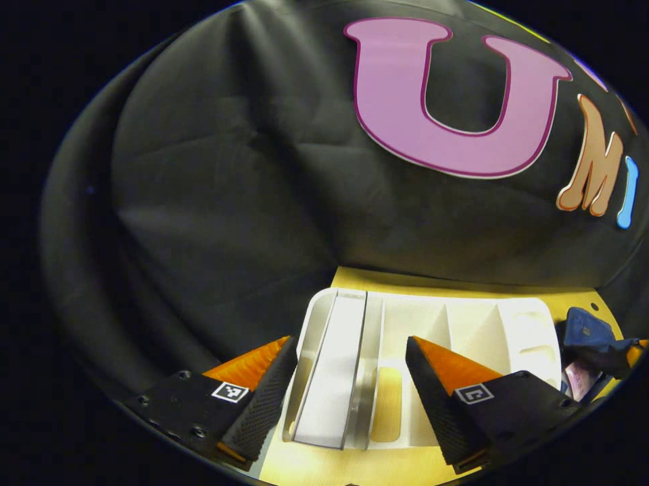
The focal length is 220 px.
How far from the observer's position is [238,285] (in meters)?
0.419

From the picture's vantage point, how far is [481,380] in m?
0.061

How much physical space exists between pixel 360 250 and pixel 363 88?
35.2cm

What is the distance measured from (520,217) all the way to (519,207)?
29 millimetres

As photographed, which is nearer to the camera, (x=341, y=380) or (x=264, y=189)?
(x=341, y=380)

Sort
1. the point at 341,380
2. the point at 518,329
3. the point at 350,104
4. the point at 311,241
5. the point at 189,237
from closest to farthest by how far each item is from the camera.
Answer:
1. the point at 341,380
2. the point at 518,329
3. the point at 350,104
4. the point at 189,237
5. the point at 311,241

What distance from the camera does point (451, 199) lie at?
12.25 inches

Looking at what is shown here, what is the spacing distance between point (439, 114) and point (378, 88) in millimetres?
96

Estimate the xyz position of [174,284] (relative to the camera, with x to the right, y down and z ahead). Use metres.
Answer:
(-0.288, 0.085, 0.334)

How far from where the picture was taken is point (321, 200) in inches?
15.15

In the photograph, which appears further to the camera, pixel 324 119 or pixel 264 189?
pixel 264 189

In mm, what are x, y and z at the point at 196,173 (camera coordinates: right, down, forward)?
(-220, -131, 303)

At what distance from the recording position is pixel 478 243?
0.355 m

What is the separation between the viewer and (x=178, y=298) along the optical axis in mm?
339

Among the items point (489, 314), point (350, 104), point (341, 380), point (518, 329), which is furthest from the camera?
point (350, 104)

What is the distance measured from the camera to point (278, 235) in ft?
1.433

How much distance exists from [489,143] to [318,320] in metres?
0.341

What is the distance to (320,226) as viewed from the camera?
17.03 inches

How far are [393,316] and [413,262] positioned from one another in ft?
0.724

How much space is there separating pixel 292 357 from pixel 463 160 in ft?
1.082

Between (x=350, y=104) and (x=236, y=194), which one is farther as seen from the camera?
(x=236, y=194)

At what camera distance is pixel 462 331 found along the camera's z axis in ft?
0.810

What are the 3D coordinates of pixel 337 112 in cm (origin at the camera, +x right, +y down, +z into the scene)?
(1.1, -22.1, 26.9)
